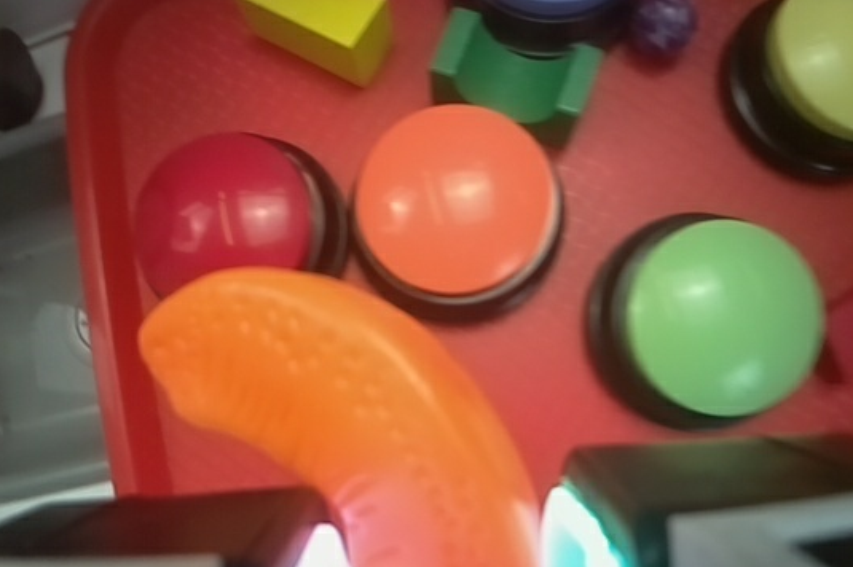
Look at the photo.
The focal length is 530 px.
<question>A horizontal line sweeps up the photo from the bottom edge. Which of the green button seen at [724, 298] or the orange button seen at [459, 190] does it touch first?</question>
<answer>The green button.</answer>
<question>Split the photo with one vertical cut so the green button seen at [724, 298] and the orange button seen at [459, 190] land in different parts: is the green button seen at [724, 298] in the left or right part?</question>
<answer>Right.</answer>
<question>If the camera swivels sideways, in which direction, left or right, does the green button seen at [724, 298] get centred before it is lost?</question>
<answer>Right.</answer>
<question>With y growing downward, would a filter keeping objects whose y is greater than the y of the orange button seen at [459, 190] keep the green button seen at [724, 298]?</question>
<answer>Yes.</answer>
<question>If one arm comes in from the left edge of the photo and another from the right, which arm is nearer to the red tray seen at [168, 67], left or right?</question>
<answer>Left.</answer>
